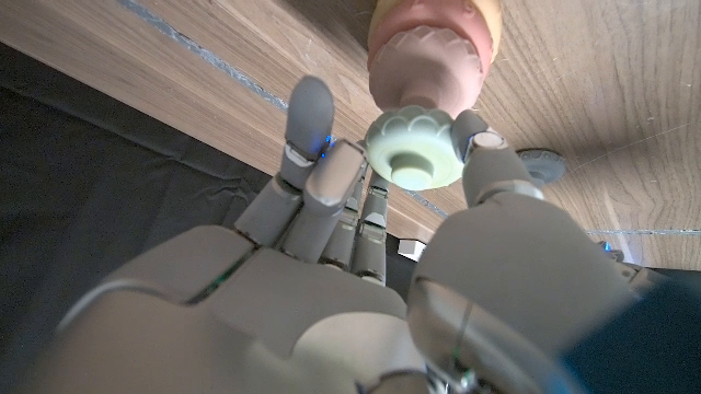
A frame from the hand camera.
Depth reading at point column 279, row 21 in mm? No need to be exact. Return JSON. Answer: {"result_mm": 203}
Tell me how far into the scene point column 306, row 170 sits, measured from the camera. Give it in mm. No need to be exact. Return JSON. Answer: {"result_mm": 94}
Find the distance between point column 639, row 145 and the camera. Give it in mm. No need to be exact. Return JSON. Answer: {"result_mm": 230}
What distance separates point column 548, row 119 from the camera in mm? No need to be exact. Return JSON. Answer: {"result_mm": 228}
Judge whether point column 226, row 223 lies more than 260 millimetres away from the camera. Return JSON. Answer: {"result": true}
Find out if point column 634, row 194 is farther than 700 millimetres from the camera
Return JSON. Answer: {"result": false}
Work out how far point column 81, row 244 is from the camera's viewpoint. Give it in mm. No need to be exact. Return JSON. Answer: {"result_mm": 356}
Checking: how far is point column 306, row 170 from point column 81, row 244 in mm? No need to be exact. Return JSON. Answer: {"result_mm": 465}
